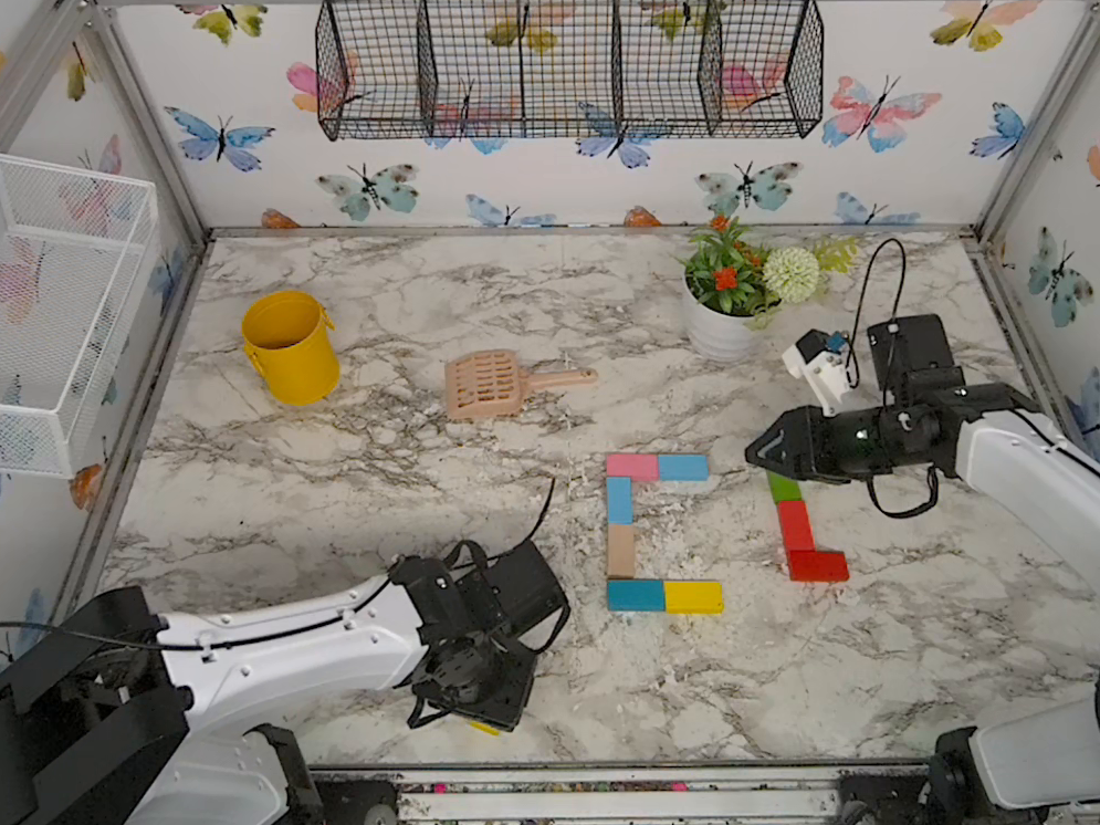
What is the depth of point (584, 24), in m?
0.974
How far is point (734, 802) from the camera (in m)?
0.771
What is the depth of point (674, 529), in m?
0.940
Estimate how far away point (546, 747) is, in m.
0.801
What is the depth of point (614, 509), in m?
0.954
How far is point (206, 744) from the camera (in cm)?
57.3
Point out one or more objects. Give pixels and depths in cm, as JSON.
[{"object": "teal building block", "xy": [634, 594], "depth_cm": 89.0}, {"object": "pink building block", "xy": [619, 466], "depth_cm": 98.2}, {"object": "red flat building block", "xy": [796, 528], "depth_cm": 93.7}, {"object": "small yellow building block", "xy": [683, 598], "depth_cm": 88.5}, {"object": "natural wood building block", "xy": [621, 541], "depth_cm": 92.5}, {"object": "white flower pot", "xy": [714, 334], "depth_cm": 104.2}]
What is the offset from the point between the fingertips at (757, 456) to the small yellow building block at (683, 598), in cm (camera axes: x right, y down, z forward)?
-7.6, 15.4, 1.2
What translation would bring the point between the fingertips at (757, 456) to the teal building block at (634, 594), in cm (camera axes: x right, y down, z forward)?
-12.8, 15.1, 1.7
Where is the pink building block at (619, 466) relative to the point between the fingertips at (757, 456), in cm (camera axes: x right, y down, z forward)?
-13.6, 3.1, 10.8
